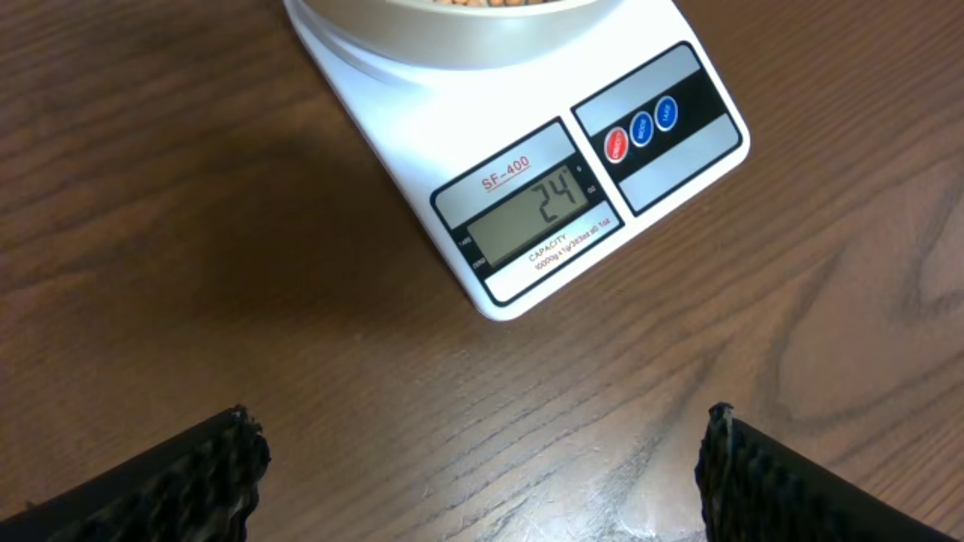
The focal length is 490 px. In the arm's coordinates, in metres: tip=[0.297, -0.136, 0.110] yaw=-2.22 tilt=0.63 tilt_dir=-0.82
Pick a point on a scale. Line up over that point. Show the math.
Scale: pixel (547, 151)
Spot straight below the gripper: (450, 394)
Offset right in the image ≈ 0.037 m
Offset up in the image ≈ 0.102 m
Image right, in the arm's axes = (cos(yaw), sin(yaw)) = (cos(-2.22), sin(-2.22)) = (-0.605, -0.797)
Image up, in the arm's axes = (-sin(yaw), cos(yaw)) = (0.797, -0.605)
Move = offset right × image right + offset up × image up = 0.037 × (-0.605, -0.797) + 0.102 × (0.797, -0.605) = (0.059, -0.091) m
Target = tip + move = (0.297, -0.136) + (0.059, -0.091) = (0.356, -0.227) m
Distance to move = √(0.059² + (-0.091)²) = 0.108 m
Lined up before the move (within 0.02 m)? 0.108 ≥ 0.02, so no
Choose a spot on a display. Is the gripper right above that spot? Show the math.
Display: pixel (533, 211)
Spot straight below the gripper: (450, 394)
Offset right in the image ≈ 0.033 m
Offset up in the image ≈ 0.076 m
Image right, in the arm's axes = (cos(yaw), sin(yaw)) = (cos(-2.22), sin(-2.22)) = (-0.605, -0.797)
Image up, in the arm's axes = (-sin(yaw), cos(yaw)) = (0.797, -0.605)
Move = offset right × image right + offset up × image up = 0.033 × (-0.605, -0.797) + 0.076 × (0.797, -0.605) = (0.041, -0.072) m
Target = tip + move = (0.297, -0.136) + (0.041, -0.072) = (0.338, -0.208) m
Distance to move = √(0.041² + (-0.072)²) = 0.083 m
Lined up (within 0.02 m)? 0.083 ≥ 0.02, so no
